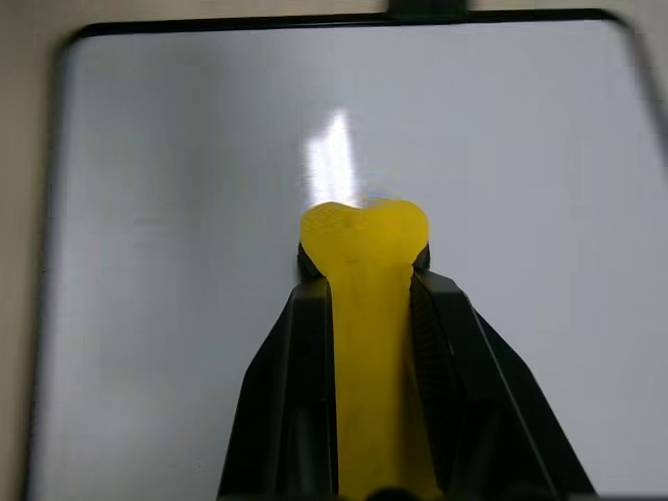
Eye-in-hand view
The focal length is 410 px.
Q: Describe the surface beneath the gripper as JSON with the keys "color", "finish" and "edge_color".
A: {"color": "white to light grey", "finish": "smooth and glossy", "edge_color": "black"}
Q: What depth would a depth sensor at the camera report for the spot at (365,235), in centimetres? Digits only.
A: 10.3
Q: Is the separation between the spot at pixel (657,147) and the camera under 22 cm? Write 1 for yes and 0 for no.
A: 1
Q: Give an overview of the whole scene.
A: A dark gripper with a bright yellow piece between its jaws reaches in from the bottom of the view. Beyond it is a glossy white or light grey panel with a dark border and rounded corners, showing a bright reflection near the middle. A blurry beige area is visible outside the panel's border.
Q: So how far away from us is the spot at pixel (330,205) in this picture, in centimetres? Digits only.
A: 10.6
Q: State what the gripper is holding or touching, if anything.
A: The gripper's dark jaws are closed around a yellow piece with a rounded, two-lobed end, though it's unclear whether this is a held object or part of the gripper.
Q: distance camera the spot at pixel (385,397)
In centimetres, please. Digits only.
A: 8.8
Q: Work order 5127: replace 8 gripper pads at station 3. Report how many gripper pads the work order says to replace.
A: The work order says to replace 8 gripper pads.
